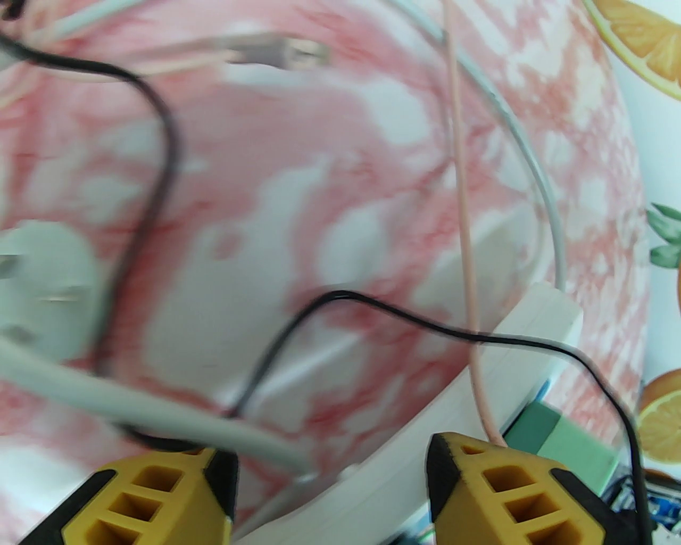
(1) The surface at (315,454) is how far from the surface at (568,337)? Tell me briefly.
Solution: Close to 113 millimetres.
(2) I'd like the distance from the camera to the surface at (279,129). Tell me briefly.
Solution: Estimated at 105 millimetres.
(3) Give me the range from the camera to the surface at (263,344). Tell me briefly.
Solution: 107 millimetres, roughly.
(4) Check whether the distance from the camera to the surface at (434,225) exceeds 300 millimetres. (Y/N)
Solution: N
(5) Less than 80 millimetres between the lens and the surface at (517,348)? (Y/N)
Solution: N
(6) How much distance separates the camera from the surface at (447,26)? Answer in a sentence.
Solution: That's 136 millimetres.
